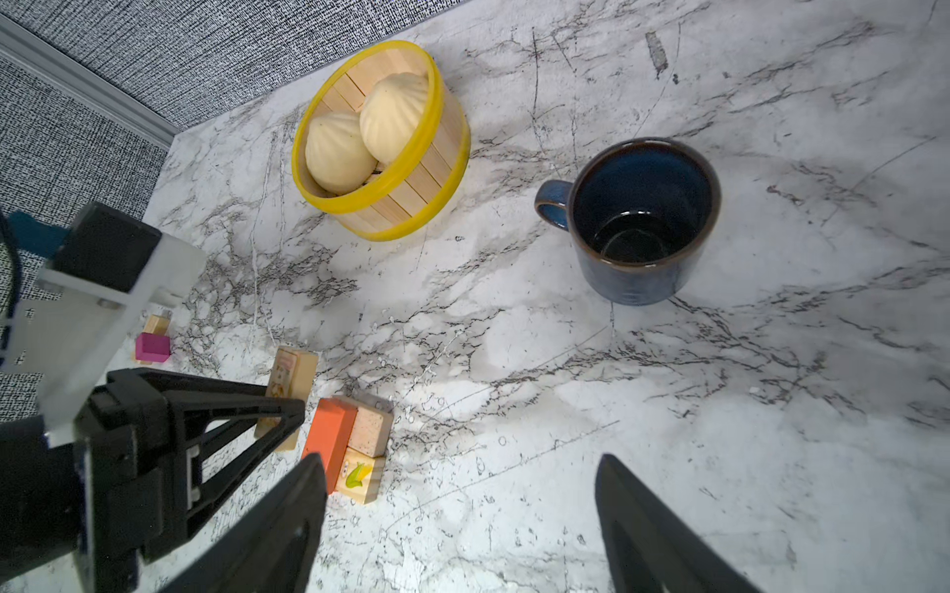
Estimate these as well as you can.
The blue mug at <642, 221> lies ahead of the gripper tips, along the gripper axis, by 14 centimeters.
Seen from the gripper's frame, the fingertips reach the yellow basket at <436, 108> by moving 2 centimeters left, 9 centimeters up and 23 centimeters forward.
To be level with the orange block at <329, 436>, the gripper must still advance 12 centimeters.
For the fingers to line up with the orange block at <329, 436>, the hand should shift 10 centimeters left.
Compared with the fingertips, the blue mug at <642, 221> sits off to the side by 12 centimeters right.
